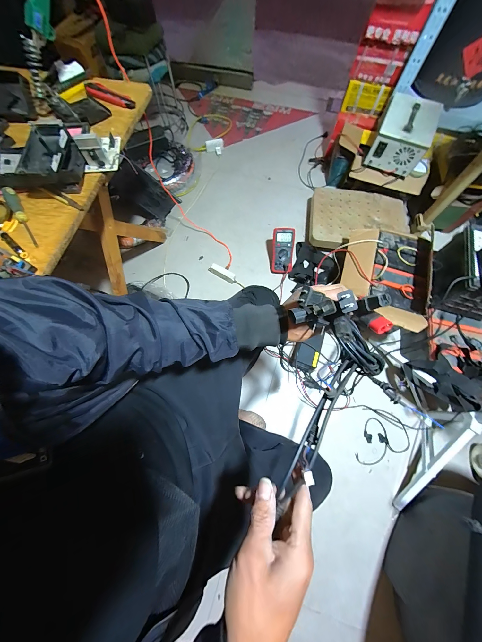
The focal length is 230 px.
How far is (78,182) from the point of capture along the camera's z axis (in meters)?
0.468

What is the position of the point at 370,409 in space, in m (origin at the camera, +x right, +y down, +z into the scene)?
(0.471, 0.321, 0.840)

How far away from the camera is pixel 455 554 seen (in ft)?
1.698

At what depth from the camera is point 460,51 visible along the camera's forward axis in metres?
0.808

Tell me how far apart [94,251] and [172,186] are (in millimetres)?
496

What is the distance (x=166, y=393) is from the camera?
424 mm

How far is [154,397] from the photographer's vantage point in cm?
41.6

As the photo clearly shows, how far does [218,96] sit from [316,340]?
1.648m

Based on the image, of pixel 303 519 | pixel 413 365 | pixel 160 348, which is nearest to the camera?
pixel 303 519

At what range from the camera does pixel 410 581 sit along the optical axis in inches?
23.65

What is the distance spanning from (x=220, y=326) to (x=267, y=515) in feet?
0.734

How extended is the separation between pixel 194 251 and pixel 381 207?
2.854ft

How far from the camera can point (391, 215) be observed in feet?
3.307

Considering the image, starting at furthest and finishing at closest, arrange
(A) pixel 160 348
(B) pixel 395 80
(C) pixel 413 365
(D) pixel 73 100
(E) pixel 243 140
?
(E) pixel 243 140, (B) pixel 395 80, (C) pixel 413 365, (D) pixel 73 100, (A) pixel 160 348

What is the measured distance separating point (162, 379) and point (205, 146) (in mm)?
1369

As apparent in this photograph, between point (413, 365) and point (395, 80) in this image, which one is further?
point (395, 80)

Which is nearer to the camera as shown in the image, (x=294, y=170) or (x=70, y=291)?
(x=70, y=291)

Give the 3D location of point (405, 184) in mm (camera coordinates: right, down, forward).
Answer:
(698, -580, 979)

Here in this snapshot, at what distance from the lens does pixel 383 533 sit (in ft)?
2.293

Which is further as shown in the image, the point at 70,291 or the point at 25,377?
the point at 70,291

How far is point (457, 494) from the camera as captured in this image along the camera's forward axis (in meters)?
0.628

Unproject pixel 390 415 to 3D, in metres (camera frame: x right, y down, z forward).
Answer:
(0.533, 0.337, 0.819)

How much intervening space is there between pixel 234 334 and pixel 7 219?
502 millimetres
